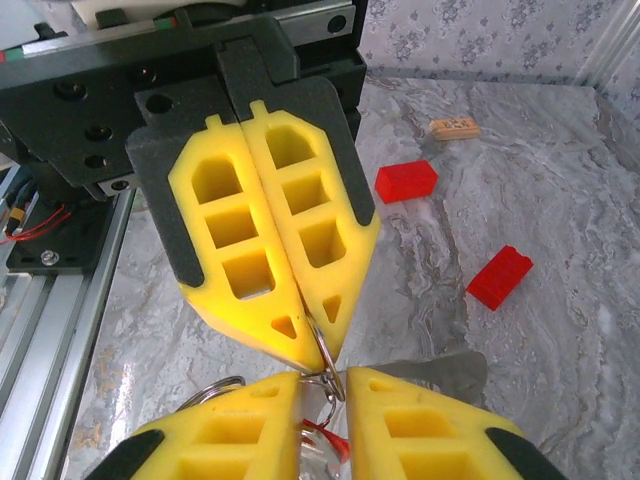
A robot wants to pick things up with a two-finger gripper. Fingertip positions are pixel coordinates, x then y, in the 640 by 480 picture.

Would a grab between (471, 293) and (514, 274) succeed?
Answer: No

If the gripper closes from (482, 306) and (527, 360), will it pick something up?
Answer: No

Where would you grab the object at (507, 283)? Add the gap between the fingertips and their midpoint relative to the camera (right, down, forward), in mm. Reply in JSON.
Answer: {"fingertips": [[473, 262], [521, 298]], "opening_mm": 53, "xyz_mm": [169, 38, 374]}

